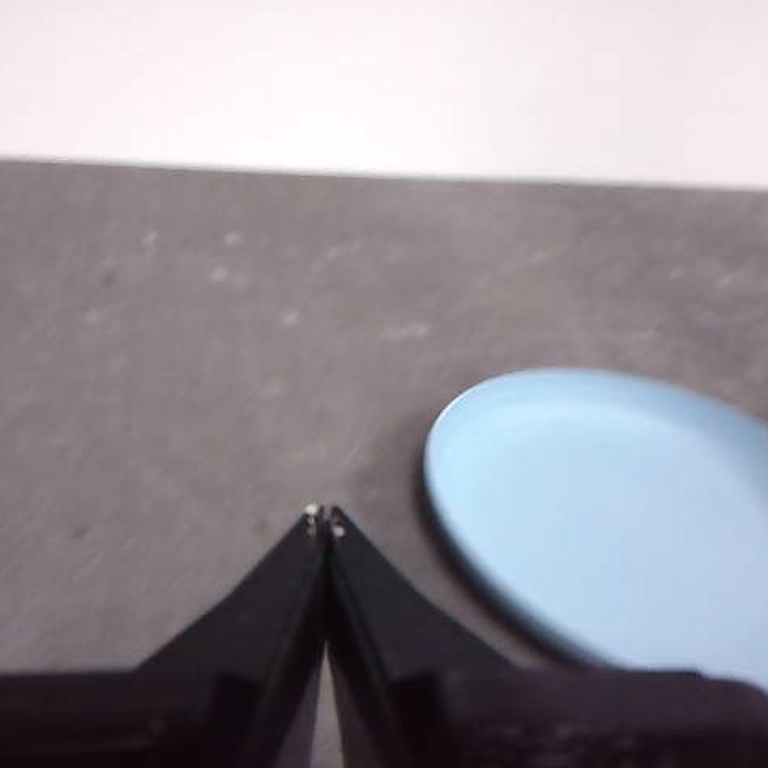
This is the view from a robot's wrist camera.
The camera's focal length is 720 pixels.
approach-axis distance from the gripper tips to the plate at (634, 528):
17.2 cm
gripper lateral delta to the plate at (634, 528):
Right by 14.0 cm
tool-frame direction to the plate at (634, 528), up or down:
Down
